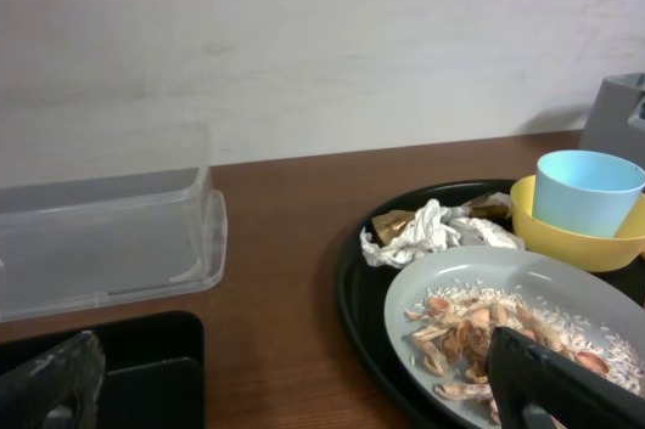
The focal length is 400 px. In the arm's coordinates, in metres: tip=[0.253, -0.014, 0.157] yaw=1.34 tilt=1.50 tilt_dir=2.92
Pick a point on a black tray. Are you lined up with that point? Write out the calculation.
Black tray: at (150, 398)
Going straight down, the gripper lands: below the image
Error right in the image ~ -0.114 m
Error up in the image ~ 0.103 m
Image right, in the arm's axes = (cos(yaw), sin(yaw)) = (cos(1.34), sin(1.34)) = (0.229, 0.973)
Image up, in the arm's axes = (-sin(yaw), cos(yaw)) = (-0.973, 0.229)
Move = error right * image right + error up * image up = -0.114 * (0.229, 0.973) + 0.103 * (-0.973, 0.229) = (-0.126, -0.087) m
New position = tip + move = (0.253, -0.014) + (-0.126, -0.087) = (0.127, -0.101) m
Distance to move = sqrt((-0.126)**2 + (-0.087)**2) = 0.153 m
Lined up (within 0.02 m)? 0.153 >= 0.02, so no
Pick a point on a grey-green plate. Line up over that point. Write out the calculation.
Grey-green plate: at (519, 271)
Going straight down, the gripper lands: below the image
Error right in the image ~ 0.182 m
Error up in the image ~ 0.207 m
Image right, in the arm's axes = (cos(yaw), sin(yaw)) = (cos(1.34), sin(1.34)) = (0.229, 0.973)
Image up, in the arm's axes = (-sin(yaw), cos(yaw)) = (-0.973, 0.229)
Move = error right * image right + error up * image up = 0.182 * (0.229, 0.973) + 0.207 * (-0.973, 0.229) = (-0.160, 0.224) m
New position = tip + move = (0.253, -0.014) + (-0.160, 0.224) = (0.093, 0.210) m
Distance to move = sqrt((-0.160)**2 + 0.224**2) = 0.275 m
Lined up already (within 0.02 m)? 0.275 >= 0.02, so no
